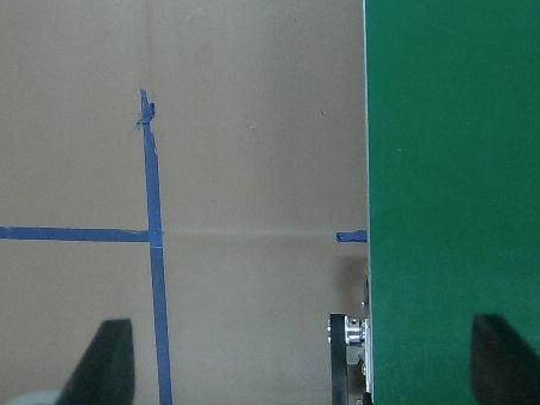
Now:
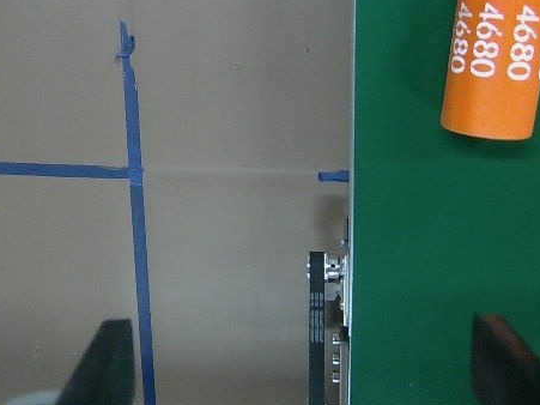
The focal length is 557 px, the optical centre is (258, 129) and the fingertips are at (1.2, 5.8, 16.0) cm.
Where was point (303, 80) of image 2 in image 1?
[319, 142]
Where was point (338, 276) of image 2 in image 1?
[359, 339]
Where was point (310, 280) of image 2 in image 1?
[331, 344]
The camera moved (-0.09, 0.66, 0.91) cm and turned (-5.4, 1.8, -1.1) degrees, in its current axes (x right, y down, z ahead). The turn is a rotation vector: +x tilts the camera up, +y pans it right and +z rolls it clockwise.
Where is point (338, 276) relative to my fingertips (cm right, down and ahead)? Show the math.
Match in image 1: (359, 339)
Lens distortion: small
Without the rotation = (359, 339) rotated by (5.4, -1.8, 1.1) degrees = (335, 282)
Shift in y = 282 - 276 = 6 px, too small to triangulate
Depth ≈ 36.2 cm
Right of the camera = (x - centre x) · depth / focal length = (338 - 258) · 36.2 / 557 = 5.2 cm
Down from the camera = (y - centre y) · depth / focal length = (276 - 129) · 36.2 / 557 = 9.6 cm
From the fingertips = (right, down, depth) - fingertips = (5.2, 9.6, 36.2) - (1.2, 5.8, 16.0) = (4.0, 3.8, 20.2) cm
Between the fingers? no
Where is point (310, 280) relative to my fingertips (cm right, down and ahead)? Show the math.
Match in image 1: (331, 344)
Lens distortion: small
Without the rotation = (331, 344) rotated by (5.4, -1.8, 1.1) degrees = (308, 286)
Shift in y = 286 - 280 = 6 px, too small to triangulate
Depth ≈ 37.2 cm
Right of the camera = (x - centre x) · depth / focal length = (310 - 258) · 37.2 / 557 = 3.5 cm
Down from the camera = (y - centre y) · depth / focal length = (280 - 129) · 37.2 / 557 = 10.1 cm
From the fingertips = (right, down, depth) - fingertips = (3.5, 10.1, 37.2) - (1.2, 5.8, 16.0) = (2.3, 4.3, 21.2) cm
Between the fingers? no
